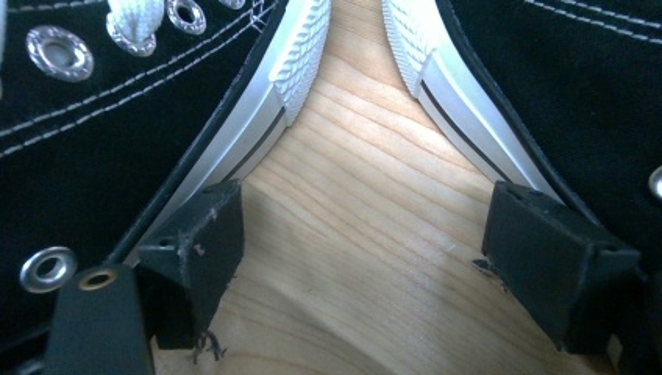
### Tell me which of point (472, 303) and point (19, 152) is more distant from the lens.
point (472, 303)

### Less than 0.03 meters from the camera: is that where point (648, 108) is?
No

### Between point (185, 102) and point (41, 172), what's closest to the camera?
point (41, 172)

